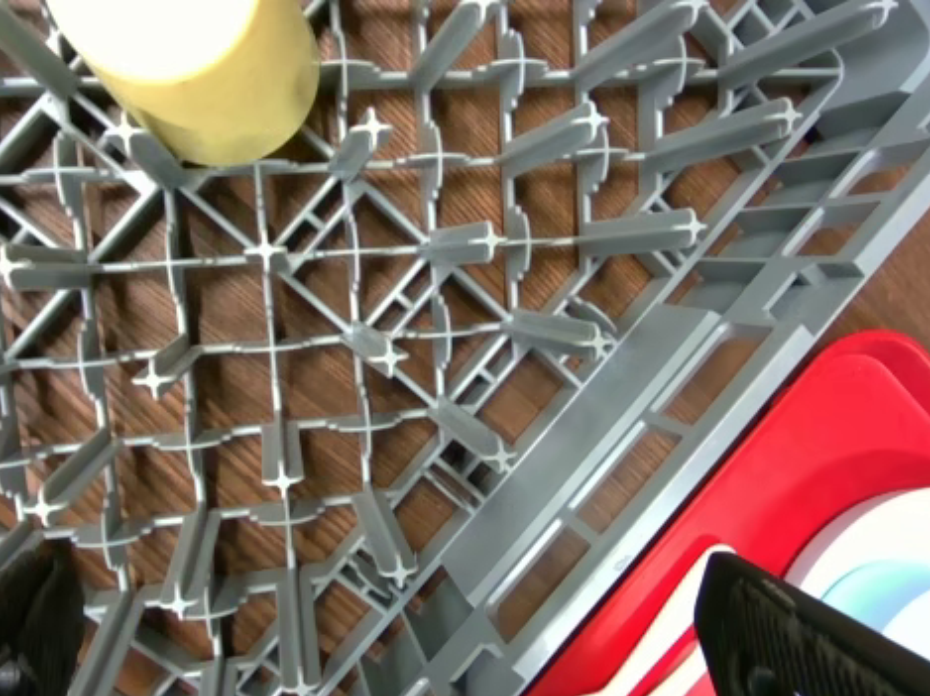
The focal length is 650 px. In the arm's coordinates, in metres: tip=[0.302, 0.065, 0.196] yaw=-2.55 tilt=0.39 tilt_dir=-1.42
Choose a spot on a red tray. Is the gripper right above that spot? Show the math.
Red tray: pixel (875, 429)
Going straight down, the gripper lands at: (310, 385)
Error right in the image ~ 0.317 m
Error up in the image ~ -0.031 m
Image right, in the arm's axes = (cos(yaw), sin(yaw)) = (cos(-2.55), sin(-2.55)) = (-0.830, -0.558)
Image up, in the arm's axes = (-sin(yaw), cos(yaw)) = (0.558, -0.830)
Move = error right * image right + error up * image up = 0.317 * (-0.830, -0.558) + (-0.031) * (0.558, -0.830) = (-0.280, -0.151) m
Target = tip + move = (0.302, 0.065) + (-0.280, -0.151) = (0.022, -0.086) m
Distance to move = sqrt((-0.280)**2 + (-0.151)**2) = 0.318 m
Lined up (within 0.02 m)? 0.318 >= 0.02, so no
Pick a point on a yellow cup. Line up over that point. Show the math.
Yellow cup: pixel (205, 62)
Going straight down, the gripper lands at: (310, 385)
Error right in the image ~ -0.034 m
Error up in the image ~ 0.102 m
Image right, in the arm's axes = (cos(yaw), sin(yaw)) = (cos(-2.55), sin(-2.55)) = (-0.830, -0.558)
Image up, in the arm's axes = (-sin(yaw), cos(yaw)) = (0.558, -0.830)
Move = error right * image right + error up * image up = -0.034 * (-0.830, -0.558) + 0.102 * (0.558, -0.830) = (0.085, -0.066) m
Target = tip + move = (0.302, 0.065) + (0.085, -0.066) = (0.387, -0.001) m
Distance to move = sqrt(0.085**2 + (-0.066)**2) = 0.108 m
Already lined up (within 0.02 m)? 0.108 >= 0.02, so no
